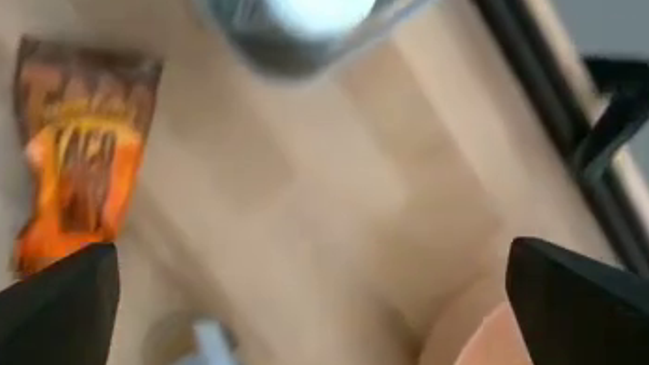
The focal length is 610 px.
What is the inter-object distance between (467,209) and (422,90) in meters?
0.080

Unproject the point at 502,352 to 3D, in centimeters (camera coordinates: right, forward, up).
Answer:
(10.3, 36.8, -10.0)

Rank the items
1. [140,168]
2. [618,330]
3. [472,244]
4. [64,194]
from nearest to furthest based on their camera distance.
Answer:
[618,330]
[64,194]
[140,168]
[472,244]

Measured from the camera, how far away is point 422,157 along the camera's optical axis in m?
0.368

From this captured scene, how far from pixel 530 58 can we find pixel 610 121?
0.061 metres

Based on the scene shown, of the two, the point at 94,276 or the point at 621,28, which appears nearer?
the point at 94,276

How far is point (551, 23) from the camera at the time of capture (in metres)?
0.367

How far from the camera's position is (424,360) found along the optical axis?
36.4cm

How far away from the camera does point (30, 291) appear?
8.1 centimetres

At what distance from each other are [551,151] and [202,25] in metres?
0.231

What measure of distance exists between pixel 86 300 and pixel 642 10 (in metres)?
1.625

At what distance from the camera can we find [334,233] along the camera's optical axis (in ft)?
1.178

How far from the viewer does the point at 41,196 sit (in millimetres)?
261

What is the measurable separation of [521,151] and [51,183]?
27.5 cm

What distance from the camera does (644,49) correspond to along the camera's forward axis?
1478 mm

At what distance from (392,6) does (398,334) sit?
19.7cm

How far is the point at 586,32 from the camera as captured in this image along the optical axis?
141.4 cm

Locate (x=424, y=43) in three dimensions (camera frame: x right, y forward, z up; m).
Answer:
(0.057, 0.356, 0.080)

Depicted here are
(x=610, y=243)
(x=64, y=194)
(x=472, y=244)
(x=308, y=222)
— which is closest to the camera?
(x=64, y=194)

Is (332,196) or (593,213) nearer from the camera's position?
(332,196)

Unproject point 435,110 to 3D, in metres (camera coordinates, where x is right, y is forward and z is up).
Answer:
(0.064, 0.366, 0.043)

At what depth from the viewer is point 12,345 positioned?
0.068 meters

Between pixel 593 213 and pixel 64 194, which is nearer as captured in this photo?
pixel 64 194
